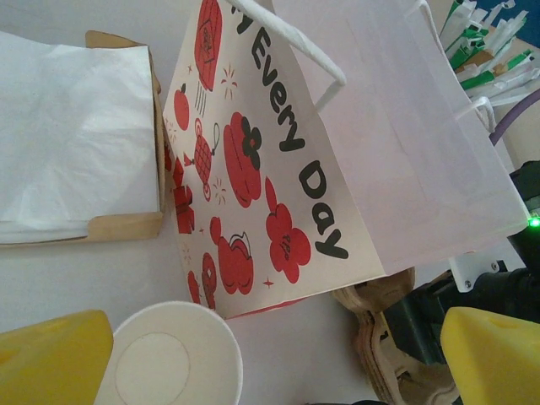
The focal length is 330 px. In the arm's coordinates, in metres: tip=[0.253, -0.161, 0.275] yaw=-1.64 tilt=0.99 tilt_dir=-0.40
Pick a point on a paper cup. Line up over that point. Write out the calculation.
Paper cup: at (175, 356)
Spot straight below the gripper: (156, 353)
Gap right in the image: about 0.015 m
Gap up in the image: about -0.002 m
Image right, in the arm's axes = (cos(yaw), sin(yaw)) = (cos(-1.64), sin(-1.64)) = (-0.069, -0.998)
Image up, in the arm's axes = (-sin(yaw), cos(yaw)) = (0.998, -0.069)
Move = gap right * image right + gap up * image up = 0.015 * (-0.069, -0.998) + (-0.002) * (0.998, -0.069) = (-0.003, -0.015) m
Goal = tip + move = (0.253, -0.161) + (-0.003, -0.015) = (0.250, -0.176) m
Length of the move = sqrt((-0.003)^2 + (-0.015)^2) = 0.015 m
Lined up already (within 0.02 m)? 0.015 < 0.02, so yes
